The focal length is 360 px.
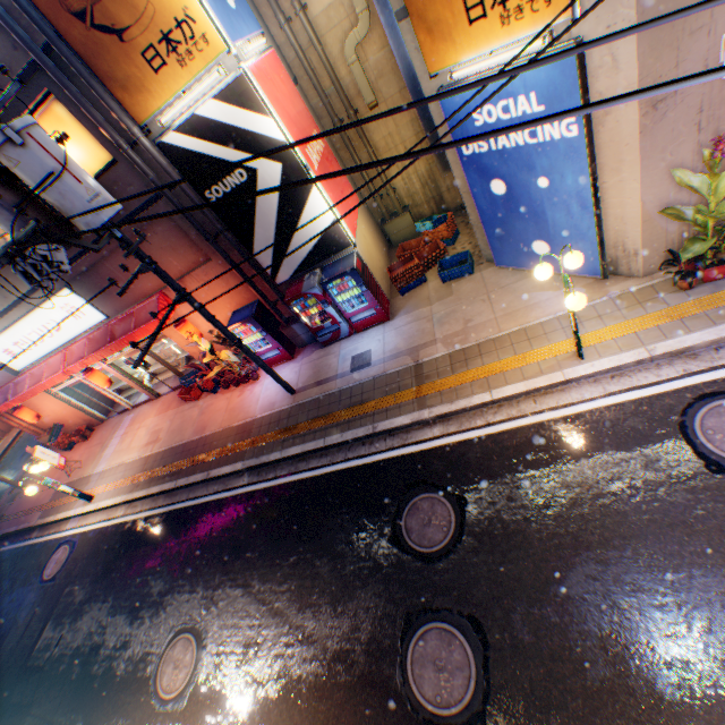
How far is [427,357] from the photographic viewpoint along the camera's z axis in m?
9.05

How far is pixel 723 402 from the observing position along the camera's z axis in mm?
5559

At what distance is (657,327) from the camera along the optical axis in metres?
6.57

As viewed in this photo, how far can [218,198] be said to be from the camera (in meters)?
8.98

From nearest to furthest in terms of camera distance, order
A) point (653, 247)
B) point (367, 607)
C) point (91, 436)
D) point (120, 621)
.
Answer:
point (367, 607)
point (653, 247)
point (120, 621)
point (91, 436)

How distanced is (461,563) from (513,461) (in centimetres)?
198

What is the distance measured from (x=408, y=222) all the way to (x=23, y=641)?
17456mm

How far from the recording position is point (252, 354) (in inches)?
384

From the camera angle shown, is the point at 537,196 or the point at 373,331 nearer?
the point at 537,196

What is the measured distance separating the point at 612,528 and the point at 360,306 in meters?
7.60

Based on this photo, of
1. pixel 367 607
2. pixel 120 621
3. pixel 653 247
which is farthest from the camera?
pixel 120 621

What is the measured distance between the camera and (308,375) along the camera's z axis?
36.6ft

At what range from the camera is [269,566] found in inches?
310

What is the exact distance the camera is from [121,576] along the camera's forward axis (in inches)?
398

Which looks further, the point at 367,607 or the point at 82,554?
the point at 82,554

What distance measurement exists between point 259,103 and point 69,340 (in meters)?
11.5

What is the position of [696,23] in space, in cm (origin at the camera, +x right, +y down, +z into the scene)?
(427, -434, 464)

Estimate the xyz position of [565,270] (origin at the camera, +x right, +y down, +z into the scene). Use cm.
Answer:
(461, -209, 821)

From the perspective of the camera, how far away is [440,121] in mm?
7684

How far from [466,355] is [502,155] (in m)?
4.12

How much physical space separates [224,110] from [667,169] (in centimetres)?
833

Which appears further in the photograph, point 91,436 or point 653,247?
point 91,436

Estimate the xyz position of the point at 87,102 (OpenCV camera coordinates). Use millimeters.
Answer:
(-5713, -5407, 7539)
